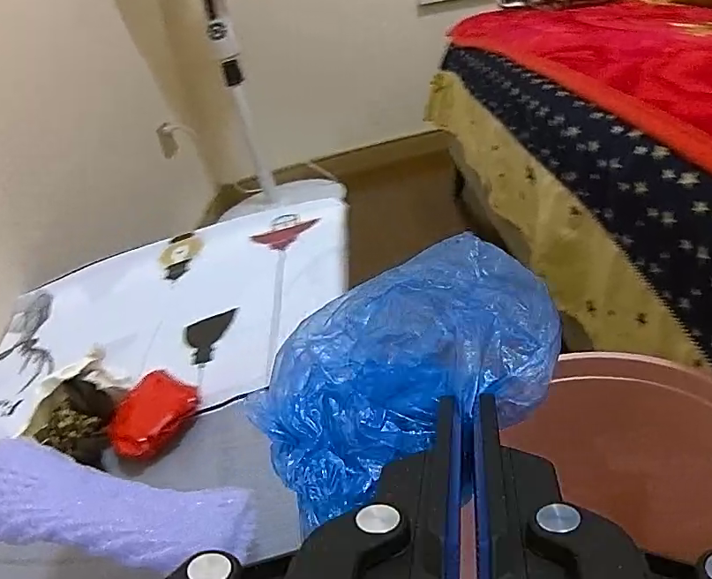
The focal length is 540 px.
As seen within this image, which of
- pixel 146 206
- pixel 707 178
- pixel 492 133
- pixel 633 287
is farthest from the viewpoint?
pixel 146 206

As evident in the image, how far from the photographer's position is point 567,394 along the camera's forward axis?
1.088ft

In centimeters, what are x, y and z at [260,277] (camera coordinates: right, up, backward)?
(-9.3, 1.1, -52.3)

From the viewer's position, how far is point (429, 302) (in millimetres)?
147

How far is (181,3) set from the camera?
1386 mm

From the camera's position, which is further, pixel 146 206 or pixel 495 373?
pixel 146 206

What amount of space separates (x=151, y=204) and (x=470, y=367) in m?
1.218

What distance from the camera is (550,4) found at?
0.818m

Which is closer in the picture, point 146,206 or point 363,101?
point 146,206

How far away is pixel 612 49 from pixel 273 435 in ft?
1.696

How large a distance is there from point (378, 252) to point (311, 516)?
1122mm

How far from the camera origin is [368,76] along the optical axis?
1530mm

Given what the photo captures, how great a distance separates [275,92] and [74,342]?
1.174 metres

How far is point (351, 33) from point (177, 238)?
1.074m

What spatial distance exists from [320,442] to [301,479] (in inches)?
0.46

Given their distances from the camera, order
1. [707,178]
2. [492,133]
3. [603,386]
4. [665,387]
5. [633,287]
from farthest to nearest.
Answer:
1. [492,133]
2. [633,287]
3. [603,386]
4. [665,387]
5. [707,178]

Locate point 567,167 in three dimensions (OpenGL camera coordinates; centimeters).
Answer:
(19.0, 11.3, -45.8)

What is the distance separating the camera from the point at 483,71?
0.752 m

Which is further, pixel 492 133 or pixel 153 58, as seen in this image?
pixel 153 58

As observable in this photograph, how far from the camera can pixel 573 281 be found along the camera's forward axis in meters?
0.502

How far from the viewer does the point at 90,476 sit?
0.208 meters

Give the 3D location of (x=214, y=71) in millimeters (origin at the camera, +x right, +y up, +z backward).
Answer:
(-444, 639, -1498)

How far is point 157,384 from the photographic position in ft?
1.283
